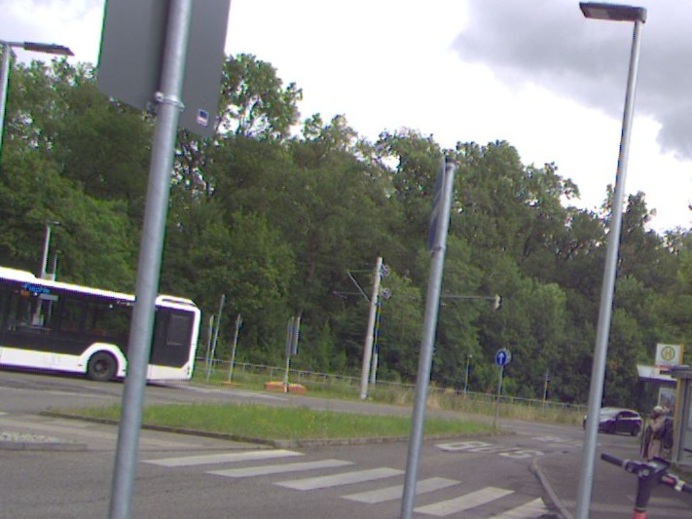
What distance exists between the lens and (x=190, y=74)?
4.12 m

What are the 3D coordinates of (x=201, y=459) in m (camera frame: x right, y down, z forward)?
(-2.20, 3.03, 15.63)

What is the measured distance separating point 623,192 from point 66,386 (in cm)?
2437

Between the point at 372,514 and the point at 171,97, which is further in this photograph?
the point at 372,514

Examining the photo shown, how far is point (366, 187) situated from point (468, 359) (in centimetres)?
1671

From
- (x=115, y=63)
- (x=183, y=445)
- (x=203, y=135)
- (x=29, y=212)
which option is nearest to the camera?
(x=115, y=63)

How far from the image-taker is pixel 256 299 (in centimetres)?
6959

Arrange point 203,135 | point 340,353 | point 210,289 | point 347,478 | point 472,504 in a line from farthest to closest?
1. point 210,289
2. point 340,353
3. point 347,478
4. point 472,504
5. point 203,135

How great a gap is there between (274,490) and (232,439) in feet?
17.9

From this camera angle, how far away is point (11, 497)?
1020 cm

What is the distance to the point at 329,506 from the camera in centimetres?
1228

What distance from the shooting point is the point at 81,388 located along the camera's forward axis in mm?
29969

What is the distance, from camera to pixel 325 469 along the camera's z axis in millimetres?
16284

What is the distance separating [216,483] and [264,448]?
5050 mm

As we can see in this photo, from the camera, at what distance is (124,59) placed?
384cm

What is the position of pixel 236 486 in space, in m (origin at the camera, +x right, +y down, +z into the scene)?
(-1.42, 2.91, 13.13)

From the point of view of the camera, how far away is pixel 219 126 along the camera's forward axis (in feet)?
13.8

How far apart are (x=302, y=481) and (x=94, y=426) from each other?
230 inches

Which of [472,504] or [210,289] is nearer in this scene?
[472,504]

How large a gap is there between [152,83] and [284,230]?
76665 millimetres

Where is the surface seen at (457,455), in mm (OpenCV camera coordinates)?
(2551, 4357, 22114)

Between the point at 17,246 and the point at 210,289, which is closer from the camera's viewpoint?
the point at 17,246

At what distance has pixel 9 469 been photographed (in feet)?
39.9
